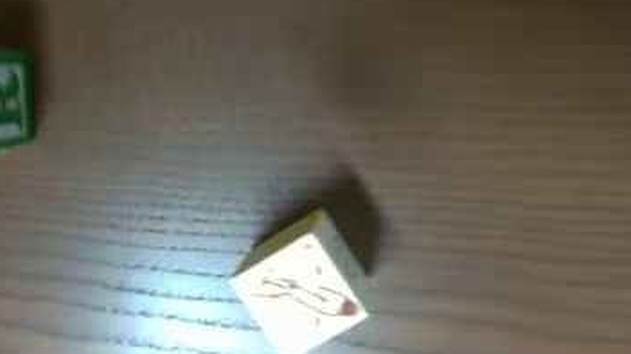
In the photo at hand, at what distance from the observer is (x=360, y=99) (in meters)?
0.19

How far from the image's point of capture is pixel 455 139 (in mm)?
187

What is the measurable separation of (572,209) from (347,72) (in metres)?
0.09

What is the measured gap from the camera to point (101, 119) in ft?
0.64

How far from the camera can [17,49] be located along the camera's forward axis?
0.19 meters

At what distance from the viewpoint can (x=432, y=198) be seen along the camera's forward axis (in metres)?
0.19

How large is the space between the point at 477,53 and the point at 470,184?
1.63 inches

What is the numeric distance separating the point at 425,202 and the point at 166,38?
98 millimetres

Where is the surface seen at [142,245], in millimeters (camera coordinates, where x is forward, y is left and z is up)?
(202, 59, -24)

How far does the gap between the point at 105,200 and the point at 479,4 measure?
0.451ft

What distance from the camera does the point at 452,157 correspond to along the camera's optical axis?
18.8 centimetres

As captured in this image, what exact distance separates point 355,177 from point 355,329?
0.05m

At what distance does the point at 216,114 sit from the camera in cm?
19.2

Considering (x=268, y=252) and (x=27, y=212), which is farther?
(x=27, y=212)

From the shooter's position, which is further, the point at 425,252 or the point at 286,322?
the point at 425,252

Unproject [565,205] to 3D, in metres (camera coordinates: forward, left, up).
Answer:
(0.188, -0.082, -0.009)

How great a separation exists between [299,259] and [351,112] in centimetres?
5.2

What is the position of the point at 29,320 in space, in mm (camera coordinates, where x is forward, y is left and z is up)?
(211, 103, -52)

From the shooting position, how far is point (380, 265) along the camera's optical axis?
0.20 m

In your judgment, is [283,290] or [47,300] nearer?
[283,290]

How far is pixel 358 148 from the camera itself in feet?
0.62
